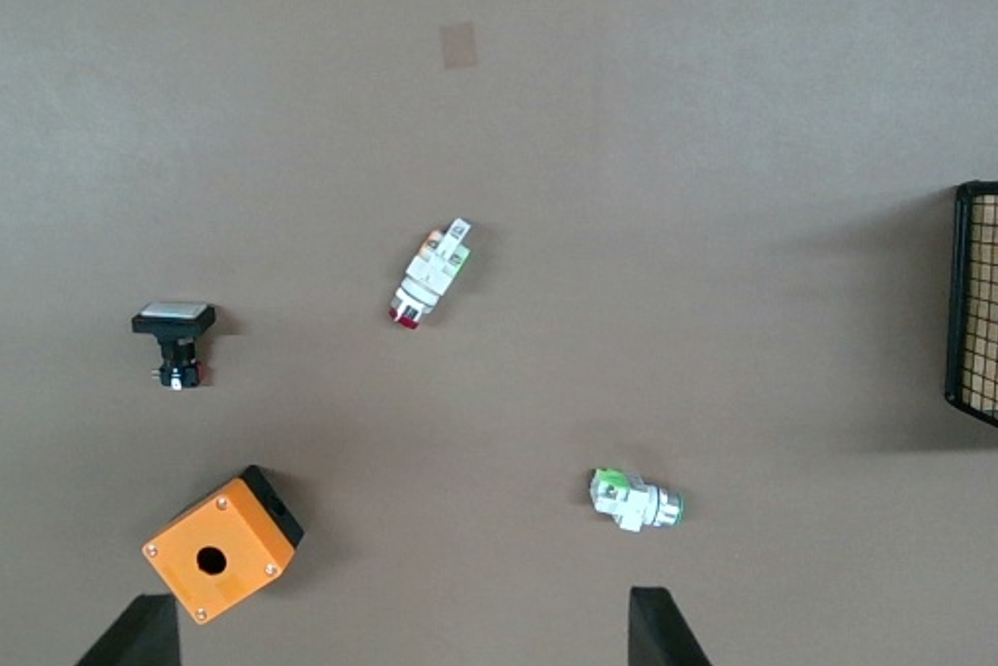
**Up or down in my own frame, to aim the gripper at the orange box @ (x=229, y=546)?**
down

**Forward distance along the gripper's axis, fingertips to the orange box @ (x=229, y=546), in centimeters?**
35.7 centimeters

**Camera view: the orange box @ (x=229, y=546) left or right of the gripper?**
left

